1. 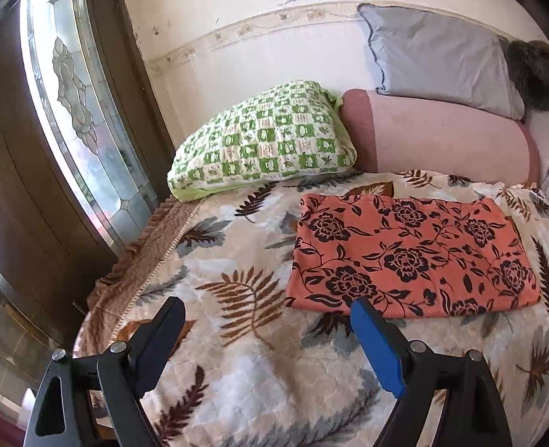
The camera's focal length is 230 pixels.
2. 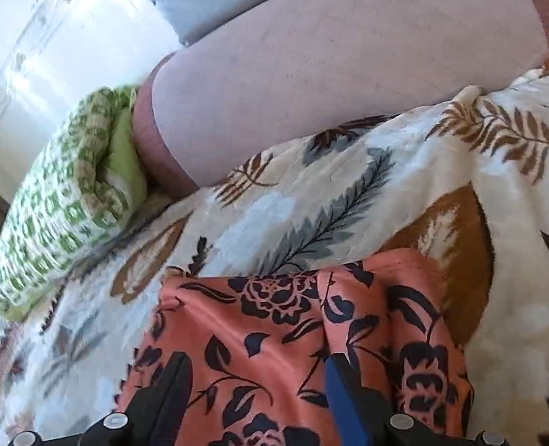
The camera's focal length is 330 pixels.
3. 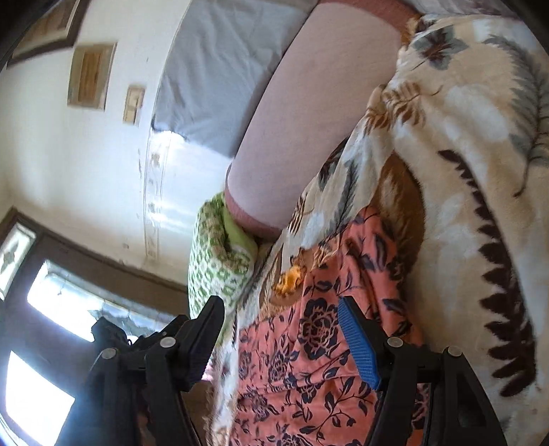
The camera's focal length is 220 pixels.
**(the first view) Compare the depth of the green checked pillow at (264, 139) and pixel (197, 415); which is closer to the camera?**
pixel (197, 415)

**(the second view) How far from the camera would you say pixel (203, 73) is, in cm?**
46.1

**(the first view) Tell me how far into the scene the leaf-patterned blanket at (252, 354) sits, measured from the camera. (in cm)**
24.7

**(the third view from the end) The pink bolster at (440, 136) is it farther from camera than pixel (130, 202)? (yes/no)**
no

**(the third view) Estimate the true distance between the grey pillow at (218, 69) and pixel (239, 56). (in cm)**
7.3

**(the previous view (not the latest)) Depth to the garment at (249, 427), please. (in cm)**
14.9

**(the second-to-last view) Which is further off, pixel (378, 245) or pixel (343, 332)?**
pixel (378, 245)

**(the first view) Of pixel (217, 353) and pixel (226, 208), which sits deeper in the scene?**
pixel (226, 208)

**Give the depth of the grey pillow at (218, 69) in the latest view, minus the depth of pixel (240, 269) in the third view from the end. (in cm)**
8.6

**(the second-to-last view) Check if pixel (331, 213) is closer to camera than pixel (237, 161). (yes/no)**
yes

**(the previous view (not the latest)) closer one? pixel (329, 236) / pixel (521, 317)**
pixel (521, 317)

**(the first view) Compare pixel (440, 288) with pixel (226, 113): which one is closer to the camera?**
pixel (440, 288)

